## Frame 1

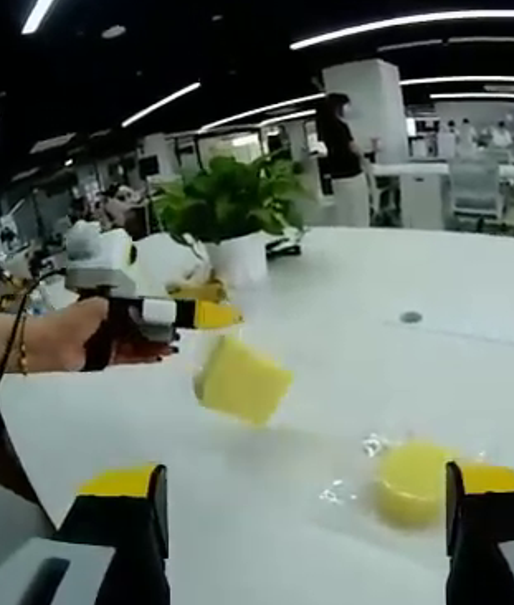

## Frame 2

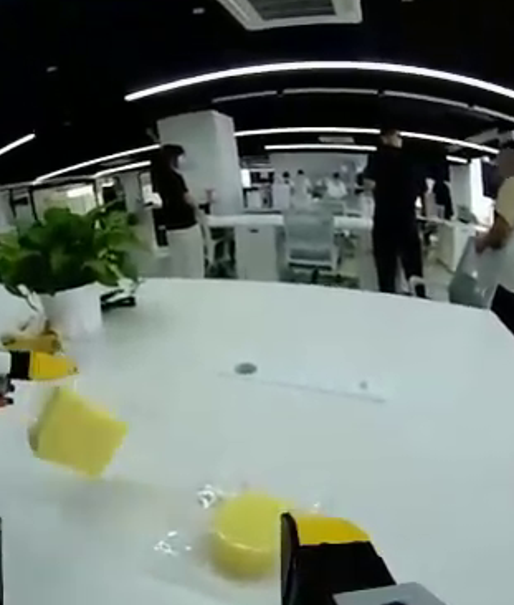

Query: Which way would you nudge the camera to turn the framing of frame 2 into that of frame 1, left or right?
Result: Left.
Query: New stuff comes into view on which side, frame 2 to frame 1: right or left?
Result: Left.
